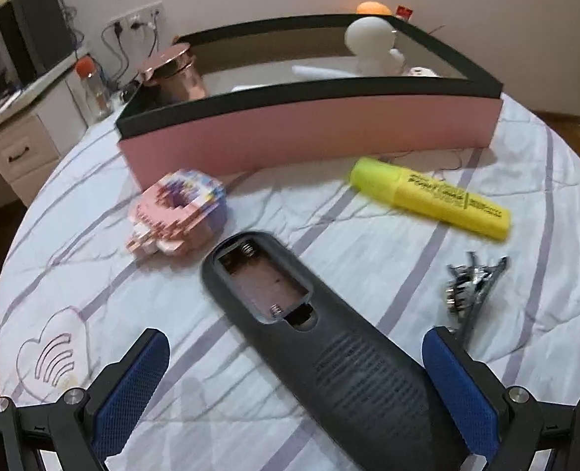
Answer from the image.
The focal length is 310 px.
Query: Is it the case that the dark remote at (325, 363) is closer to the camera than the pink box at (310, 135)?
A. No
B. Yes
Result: B
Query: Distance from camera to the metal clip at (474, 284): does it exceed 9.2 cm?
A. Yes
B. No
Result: A
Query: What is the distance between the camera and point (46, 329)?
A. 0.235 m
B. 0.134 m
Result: B
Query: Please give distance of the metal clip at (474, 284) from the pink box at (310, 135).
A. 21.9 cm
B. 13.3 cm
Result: B
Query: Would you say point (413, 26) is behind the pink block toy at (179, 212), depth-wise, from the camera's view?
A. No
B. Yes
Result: B
